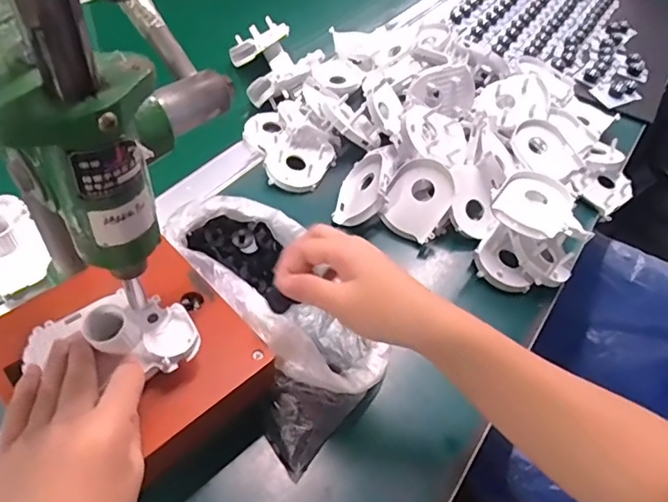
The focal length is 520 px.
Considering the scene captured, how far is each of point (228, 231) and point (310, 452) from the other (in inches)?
8.45

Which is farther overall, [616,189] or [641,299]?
[641,299]

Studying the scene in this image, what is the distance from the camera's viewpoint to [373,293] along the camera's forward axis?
0.336 meters

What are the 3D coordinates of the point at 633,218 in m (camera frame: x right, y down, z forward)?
(0.898, -0.099, 1.563)

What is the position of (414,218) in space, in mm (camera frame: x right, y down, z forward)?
(82, -33, 537)

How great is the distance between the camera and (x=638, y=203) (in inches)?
59.08

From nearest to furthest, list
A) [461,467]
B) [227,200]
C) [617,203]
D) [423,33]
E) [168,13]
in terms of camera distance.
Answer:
1. [461,467]
2. [227,200]
3. [617,203]
4. [423,33]
5. [168,13]

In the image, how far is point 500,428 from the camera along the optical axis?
1.186 feet

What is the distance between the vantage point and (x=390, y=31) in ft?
2.485

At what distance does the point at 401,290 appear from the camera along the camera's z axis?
1.101 ft

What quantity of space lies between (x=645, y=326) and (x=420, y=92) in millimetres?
530

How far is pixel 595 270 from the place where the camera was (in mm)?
818

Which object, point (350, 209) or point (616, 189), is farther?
point (616, 189)

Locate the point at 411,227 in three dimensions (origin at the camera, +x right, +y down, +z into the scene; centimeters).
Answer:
(8.0, -2.5, 53.7)

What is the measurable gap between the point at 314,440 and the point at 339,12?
1554 mm

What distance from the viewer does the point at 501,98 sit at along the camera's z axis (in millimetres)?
636

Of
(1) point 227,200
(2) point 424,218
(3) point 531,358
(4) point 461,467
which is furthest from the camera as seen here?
(2) point 424,218

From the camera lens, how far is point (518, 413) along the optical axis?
1.161 ft

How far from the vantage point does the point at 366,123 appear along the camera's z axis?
638mm

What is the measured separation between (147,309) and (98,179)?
13.7cm

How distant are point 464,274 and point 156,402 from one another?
0.320 metres

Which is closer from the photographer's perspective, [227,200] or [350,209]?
[227,200]

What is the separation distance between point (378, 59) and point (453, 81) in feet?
0.440
